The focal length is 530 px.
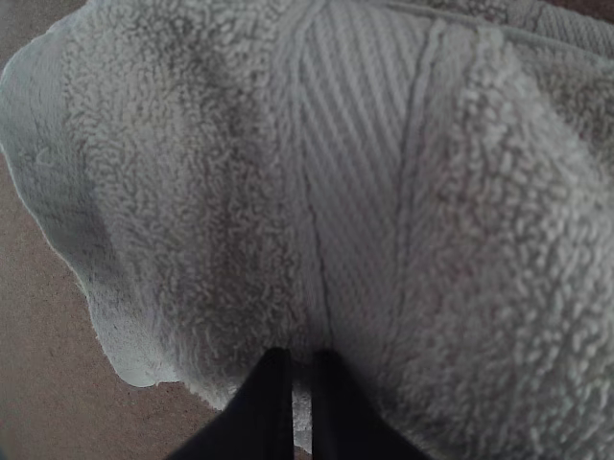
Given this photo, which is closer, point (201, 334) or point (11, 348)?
point (201, 334)

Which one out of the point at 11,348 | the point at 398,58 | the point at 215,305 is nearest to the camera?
the point at 398,58

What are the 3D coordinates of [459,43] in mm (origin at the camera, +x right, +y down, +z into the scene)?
(21, -29, 70)

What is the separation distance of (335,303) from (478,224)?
31 mm

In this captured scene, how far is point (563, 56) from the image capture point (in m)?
0.069

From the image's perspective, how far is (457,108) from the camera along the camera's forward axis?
2.77 inches

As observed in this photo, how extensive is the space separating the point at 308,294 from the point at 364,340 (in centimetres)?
1.3

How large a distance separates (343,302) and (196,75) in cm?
4.7

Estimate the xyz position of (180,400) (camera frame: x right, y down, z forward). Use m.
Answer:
(-0.043, 0.051, 0.159)

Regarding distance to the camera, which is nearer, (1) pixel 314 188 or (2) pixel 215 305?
(1) pixel 314 188

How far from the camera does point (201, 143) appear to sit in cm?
9.2

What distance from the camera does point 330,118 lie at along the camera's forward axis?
7.9 centimetres

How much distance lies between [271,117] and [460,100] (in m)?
0.031

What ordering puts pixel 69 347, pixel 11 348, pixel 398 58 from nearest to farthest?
1. pixel 398 58
2. pixel 69 347
3. pixel 11 348

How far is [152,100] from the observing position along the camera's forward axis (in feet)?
0.298

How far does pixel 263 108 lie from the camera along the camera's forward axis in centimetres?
8.4

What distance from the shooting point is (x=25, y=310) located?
0.222 metres

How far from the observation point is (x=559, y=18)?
0.072m

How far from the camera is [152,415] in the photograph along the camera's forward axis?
0.170 meters

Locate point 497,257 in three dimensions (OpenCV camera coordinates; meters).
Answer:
(0.025, 0.002, 0.070)

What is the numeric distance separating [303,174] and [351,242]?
13mm

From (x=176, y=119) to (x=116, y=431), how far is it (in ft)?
0.486
